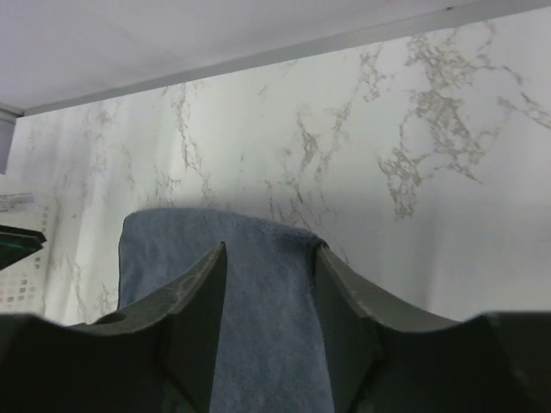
find the forward offset of the white label at <12, 202> from the fingertips along the gripper's pointing direction
Give it in millimetres. A rough figure will do. Digits only.
183
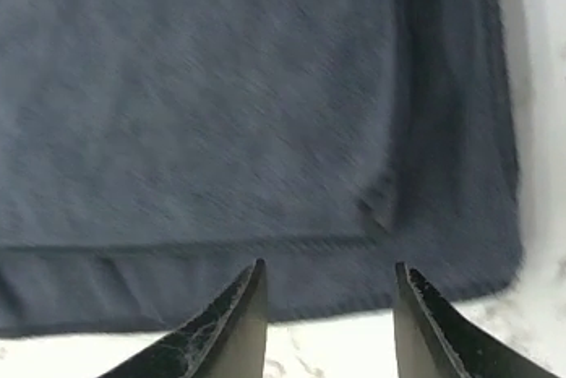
find the forward offset of the navy towel at <182, 41> from the fingertips along the gripper's pointing direction
Give it in millimetres. A rough figure will do. Digits only.
109
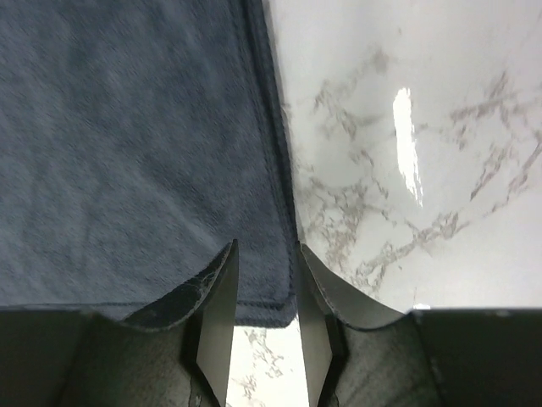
find the forward offset of the navy towel at <144, 152> from the fingertips along the gripper's pointing direction
Give it in millimetres. A rough figure will do. Digits only.
57
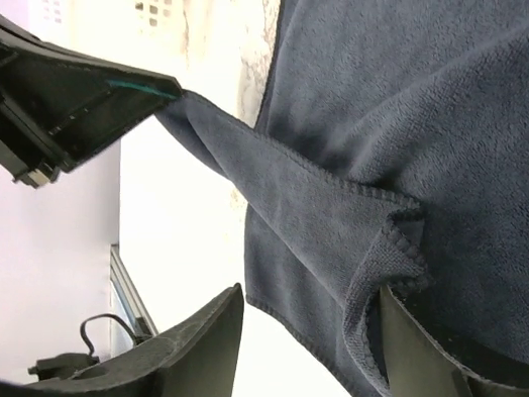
find the forward offset of the towel at <441, 149> from the fingertips along the gripper's pointing direction
Give it in millimetres. A rough figure will do. Digits only.
59
